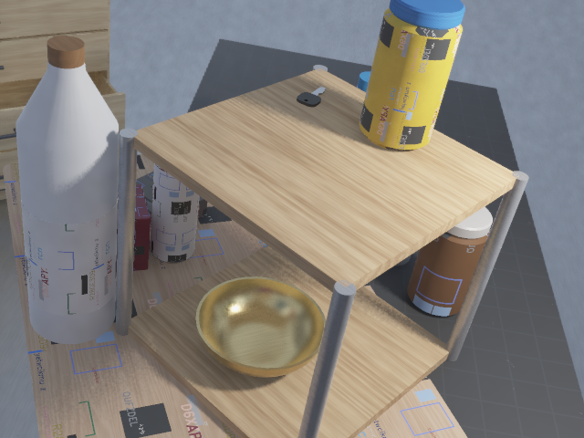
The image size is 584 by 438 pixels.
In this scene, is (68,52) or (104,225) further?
(104,225)

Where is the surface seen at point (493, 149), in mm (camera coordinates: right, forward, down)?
(330, 1257, -114)

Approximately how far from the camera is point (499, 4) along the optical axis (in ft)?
14.86

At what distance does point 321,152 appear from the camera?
692 millimetres

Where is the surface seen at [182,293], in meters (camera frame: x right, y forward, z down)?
(-0.122, 0.854, 0.083)

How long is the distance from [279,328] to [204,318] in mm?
84

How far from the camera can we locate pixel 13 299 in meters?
2.02

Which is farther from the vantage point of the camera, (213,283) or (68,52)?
(213,283)

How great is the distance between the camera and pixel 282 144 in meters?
0.69

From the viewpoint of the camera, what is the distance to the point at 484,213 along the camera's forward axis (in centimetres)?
85.3

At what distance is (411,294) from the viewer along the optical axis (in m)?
0.91

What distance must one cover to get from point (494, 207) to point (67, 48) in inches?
27.24

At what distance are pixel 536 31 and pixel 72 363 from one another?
3999 mm

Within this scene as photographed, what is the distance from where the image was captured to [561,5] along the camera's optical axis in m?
4.69

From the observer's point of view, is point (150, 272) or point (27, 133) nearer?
point (27, 133)

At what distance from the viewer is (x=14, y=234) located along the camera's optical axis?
90.9 centimetres

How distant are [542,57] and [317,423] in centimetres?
370.5
